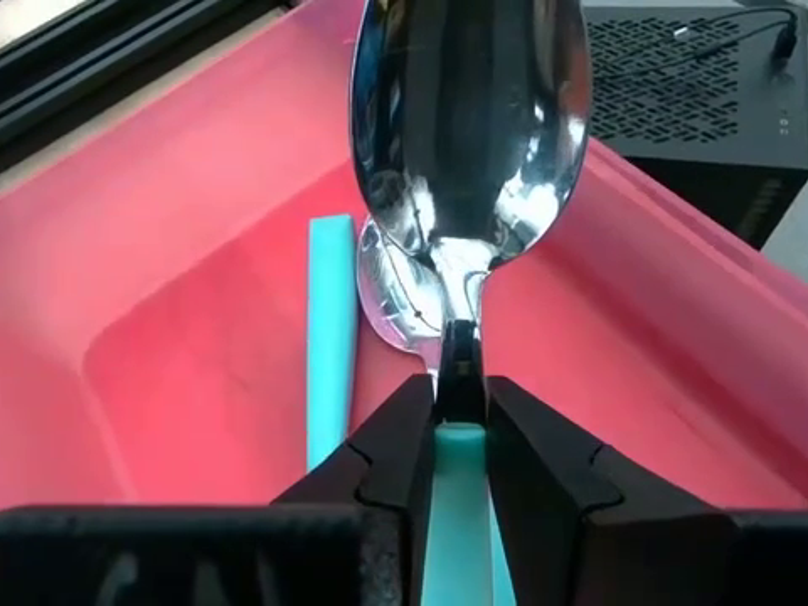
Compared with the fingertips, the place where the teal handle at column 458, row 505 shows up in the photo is lower.
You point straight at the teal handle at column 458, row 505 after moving 0 cm to the left and 1 cm down.
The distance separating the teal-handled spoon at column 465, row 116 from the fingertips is 5 cm.
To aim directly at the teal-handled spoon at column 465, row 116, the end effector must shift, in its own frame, up.
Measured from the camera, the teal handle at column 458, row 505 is 10 cm away.
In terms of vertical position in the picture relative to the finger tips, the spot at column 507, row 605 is further down.
